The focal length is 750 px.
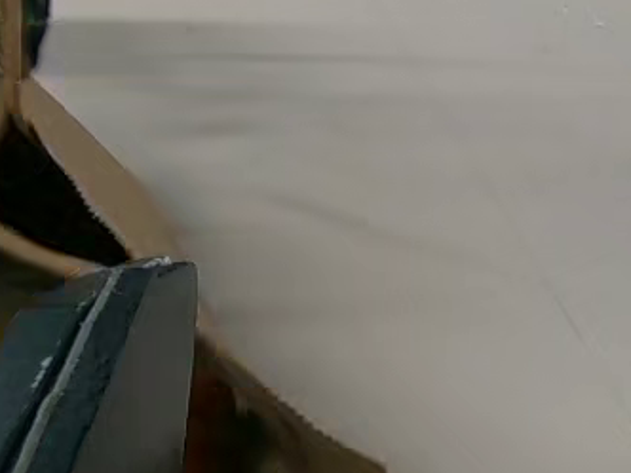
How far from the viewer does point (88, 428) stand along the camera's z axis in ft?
0.210

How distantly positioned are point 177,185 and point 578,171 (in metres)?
0.228

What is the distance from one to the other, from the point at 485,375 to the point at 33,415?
28.5cm

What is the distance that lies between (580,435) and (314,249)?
149 mm

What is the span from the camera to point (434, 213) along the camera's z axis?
1.299ft

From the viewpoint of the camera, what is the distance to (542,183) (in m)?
0.419

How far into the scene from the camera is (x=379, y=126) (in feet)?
1.459

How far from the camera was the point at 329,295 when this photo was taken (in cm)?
35.5

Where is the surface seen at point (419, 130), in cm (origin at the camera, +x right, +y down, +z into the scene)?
(6.2, -6.4, 44.5)

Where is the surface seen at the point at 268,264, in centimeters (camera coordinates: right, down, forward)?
(-2.2, 1.4, 36.4)

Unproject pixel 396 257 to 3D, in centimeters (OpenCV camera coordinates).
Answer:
(4.1, 1.0, 37.4)

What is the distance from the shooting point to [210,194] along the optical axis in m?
0.393

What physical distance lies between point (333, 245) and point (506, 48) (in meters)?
0.234

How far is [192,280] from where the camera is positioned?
102mm

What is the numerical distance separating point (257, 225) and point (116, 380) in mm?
312

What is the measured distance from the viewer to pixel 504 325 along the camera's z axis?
0.348m

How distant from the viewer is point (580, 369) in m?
0.331

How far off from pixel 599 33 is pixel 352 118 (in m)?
0.228
